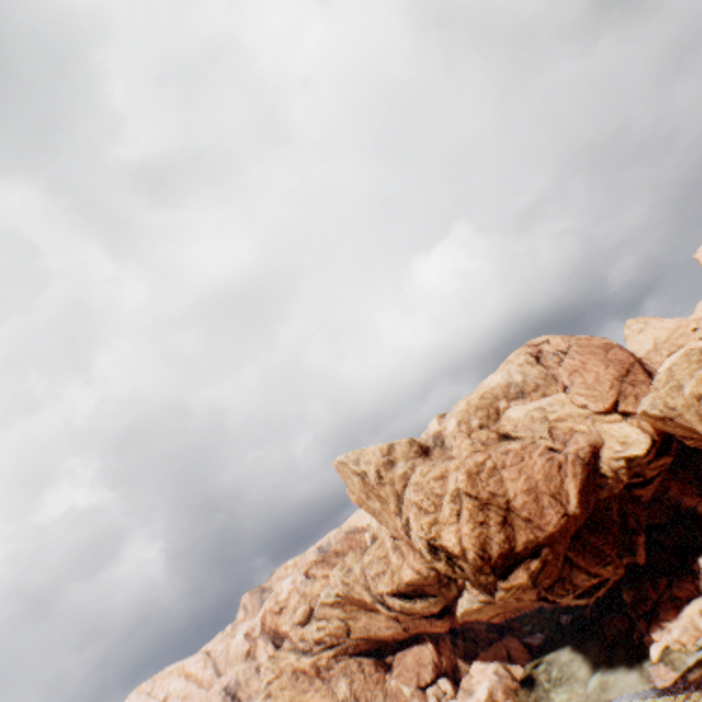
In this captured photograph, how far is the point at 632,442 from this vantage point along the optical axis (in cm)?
8107

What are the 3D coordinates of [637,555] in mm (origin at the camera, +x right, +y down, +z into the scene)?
(37498, 26128, 83084)

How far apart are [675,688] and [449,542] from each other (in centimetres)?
2980

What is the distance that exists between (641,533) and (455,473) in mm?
25978

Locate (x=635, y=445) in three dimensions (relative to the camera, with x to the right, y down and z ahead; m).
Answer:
(36.90, 11.70, 80.69)

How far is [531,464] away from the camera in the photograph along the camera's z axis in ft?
252

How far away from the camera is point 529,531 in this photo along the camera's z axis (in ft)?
245

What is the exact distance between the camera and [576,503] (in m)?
74.6

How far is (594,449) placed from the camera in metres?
80.6

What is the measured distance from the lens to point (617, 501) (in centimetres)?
8306

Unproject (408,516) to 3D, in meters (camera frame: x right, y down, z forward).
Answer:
(7.61, 21.31, 81.98)

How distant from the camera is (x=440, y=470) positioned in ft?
266

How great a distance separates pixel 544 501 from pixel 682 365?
22385 mm

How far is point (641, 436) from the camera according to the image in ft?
266

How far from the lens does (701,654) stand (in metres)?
78.2
